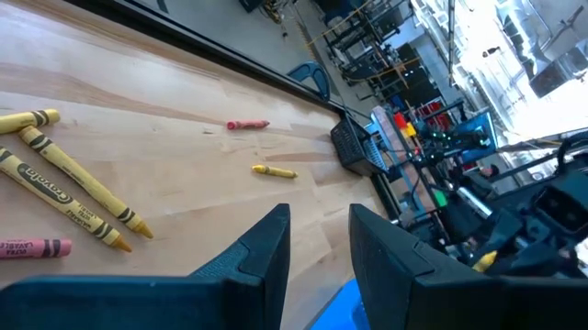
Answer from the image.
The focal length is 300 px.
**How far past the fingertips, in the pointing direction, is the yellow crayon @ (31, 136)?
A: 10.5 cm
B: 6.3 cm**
B

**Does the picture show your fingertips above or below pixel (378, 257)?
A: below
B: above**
B

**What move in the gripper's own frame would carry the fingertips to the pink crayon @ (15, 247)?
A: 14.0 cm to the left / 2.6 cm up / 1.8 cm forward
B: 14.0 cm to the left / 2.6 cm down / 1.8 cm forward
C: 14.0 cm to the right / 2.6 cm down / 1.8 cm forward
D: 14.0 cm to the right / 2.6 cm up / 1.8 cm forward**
B

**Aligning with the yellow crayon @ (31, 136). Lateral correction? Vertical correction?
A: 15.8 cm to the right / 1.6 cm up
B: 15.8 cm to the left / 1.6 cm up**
B

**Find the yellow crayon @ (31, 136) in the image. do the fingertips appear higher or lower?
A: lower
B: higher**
A

